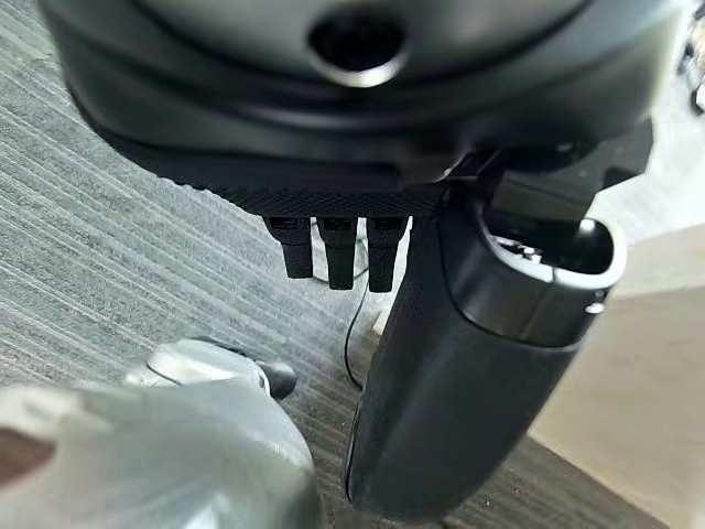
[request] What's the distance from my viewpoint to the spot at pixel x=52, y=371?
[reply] 48.2 centimetres
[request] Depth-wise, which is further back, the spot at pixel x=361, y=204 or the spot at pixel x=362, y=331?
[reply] the spot at pixel x=362, y=331
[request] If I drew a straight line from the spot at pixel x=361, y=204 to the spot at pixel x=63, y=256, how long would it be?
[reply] 61.7 centimetres
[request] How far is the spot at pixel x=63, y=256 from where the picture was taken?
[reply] 49.8 centimetres
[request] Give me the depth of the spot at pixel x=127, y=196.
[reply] 52.8 centimetres
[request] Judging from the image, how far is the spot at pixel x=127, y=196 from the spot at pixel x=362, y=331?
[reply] 44.7 centimetres
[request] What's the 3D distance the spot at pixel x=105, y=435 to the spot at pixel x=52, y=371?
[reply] 53.7 centimetres
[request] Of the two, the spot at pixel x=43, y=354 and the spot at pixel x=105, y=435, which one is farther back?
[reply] the spot at pixel x=43, y=354
